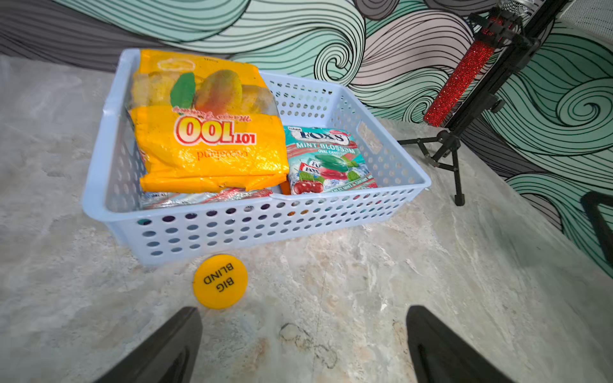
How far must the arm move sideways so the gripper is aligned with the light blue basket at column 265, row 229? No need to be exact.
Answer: 4 cm left.
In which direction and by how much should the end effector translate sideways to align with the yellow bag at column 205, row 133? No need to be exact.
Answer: 9 cm left.
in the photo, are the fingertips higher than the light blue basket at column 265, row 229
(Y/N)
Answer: N.
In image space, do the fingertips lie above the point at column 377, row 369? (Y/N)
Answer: Y.
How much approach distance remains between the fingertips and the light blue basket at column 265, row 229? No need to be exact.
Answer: 12 cm.
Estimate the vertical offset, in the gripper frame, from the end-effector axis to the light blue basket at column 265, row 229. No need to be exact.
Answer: 4 cm down.
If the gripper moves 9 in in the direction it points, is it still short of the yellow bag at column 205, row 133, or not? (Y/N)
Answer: N.
